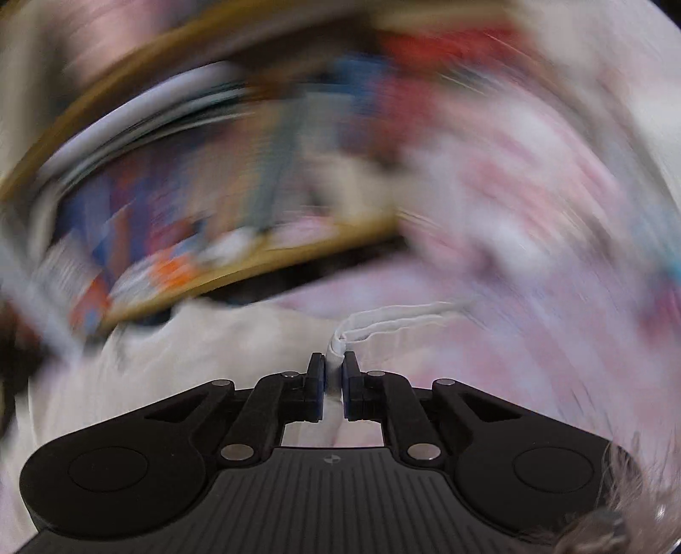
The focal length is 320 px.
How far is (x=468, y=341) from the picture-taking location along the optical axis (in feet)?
0.800

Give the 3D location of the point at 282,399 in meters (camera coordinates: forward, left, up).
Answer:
(0.084, 0.014, -0.032)

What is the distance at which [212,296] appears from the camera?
0.401 metres

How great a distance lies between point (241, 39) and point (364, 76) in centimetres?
15.2

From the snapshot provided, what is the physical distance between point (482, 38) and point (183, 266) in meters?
0.494

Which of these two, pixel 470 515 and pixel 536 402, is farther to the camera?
pixel 536 402

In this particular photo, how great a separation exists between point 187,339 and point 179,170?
21.7 cm

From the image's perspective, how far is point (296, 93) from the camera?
330 mm

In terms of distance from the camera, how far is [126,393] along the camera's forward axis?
0.331 m

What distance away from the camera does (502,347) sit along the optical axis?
0.227 m

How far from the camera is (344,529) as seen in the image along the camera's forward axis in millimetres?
37

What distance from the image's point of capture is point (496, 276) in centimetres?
28.4

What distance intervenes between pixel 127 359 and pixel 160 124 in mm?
325

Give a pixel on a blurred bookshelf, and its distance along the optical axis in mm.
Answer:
[213, 213], 409 mm

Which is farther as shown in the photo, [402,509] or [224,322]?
[224,322]

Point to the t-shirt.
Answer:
[383,326]

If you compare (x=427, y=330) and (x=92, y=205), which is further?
(x=92, y=205)

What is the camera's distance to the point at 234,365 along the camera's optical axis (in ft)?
1.025

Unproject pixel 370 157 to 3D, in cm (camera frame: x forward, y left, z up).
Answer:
(35.0, -4.5, 14.7)
